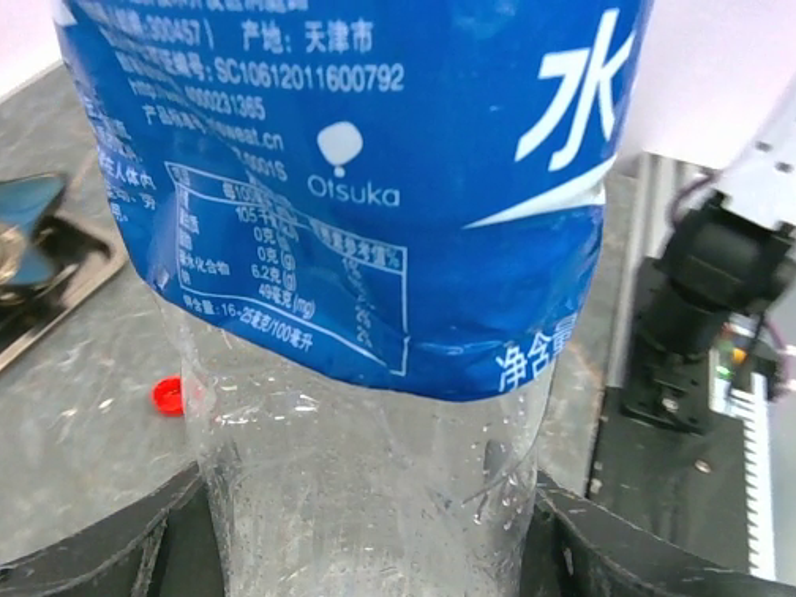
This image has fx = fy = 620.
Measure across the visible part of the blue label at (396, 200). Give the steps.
Real size ≈ 5.6 cm
Endpoints: (109, 200), (602, 200)
Size in the image = 602 - 109 = 493 px
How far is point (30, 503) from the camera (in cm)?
40.7
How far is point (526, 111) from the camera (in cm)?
5.3
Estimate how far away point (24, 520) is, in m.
0.399
